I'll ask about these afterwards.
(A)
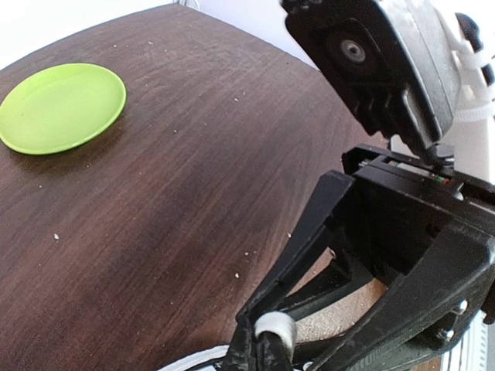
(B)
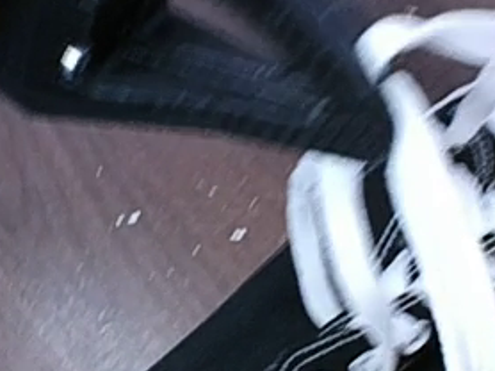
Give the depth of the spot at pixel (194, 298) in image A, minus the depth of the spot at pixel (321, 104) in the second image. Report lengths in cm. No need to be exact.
6 cm.
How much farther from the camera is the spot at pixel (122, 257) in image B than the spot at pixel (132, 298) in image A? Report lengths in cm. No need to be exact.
10 cm.
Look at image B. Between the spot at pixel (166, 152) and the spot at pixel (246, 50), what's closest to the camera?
The spot at pixel (246, 50).
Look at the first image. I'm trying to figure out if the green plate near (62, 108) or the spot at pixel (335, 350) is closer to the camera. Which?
The spot at pixel (335, 350).
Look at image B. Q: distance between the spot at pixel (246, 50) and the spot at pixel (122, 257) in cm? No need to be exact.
16 cm.
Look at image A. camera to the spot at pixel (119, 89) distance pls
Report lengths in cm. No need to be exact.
25 cm.
